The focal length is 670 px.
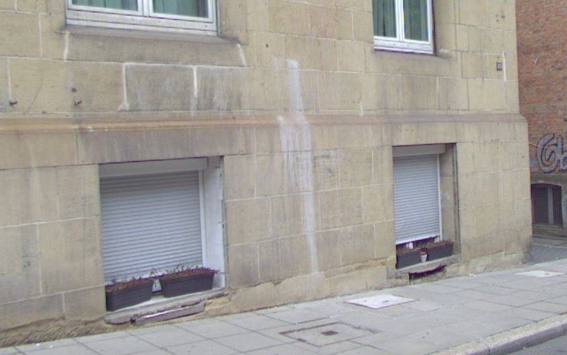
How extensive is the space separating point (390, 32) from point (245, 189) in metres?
3.76

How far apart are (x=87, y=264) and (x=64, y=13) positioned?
221 cm

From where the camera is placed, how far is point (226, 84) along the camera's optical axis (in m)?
7.22

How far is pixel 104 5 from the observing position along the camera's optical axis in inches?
258

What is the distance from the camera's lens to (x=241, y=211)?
23.7 feet

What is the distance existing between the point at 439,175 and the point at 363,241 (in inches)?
84.1

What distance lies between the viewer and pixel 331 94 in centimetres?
822

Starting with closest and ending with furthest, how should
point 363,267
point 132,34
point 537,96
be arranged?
point 132,34 → point 363,267 → point 537,96

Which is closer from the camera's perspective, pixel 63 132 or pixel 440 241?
pixel 63 132

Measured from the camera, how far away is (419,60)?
930 centimetres

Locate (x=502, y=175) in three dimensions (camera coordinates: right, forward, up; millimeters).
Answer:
(3410, 10484, 22)

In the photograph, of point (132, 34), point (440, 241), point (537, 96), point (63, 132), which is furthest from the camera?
point (537, 96)

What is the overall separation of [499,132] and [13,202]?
24.2 feet

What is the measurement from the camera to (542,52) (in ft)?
52.2

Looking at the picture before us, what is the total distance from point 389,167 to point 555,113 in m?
8.69

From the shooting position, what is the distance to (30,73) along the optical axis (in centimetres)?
587

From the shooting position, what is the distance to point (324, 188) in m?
8.04

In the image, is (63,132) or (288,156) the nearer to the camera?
(63,132)

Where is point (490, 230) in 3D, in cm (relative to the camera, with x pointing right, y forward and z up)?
(313, 1024, -76)

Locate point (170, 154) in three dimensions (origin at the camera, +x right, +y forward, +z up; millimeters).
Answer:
(-1117, 6689, 223)

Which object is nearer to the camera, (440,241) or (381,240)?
(381,240)

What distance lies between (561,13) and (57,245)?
1339 centimetres

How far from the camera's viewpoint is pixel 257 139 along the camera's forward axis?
7.35m
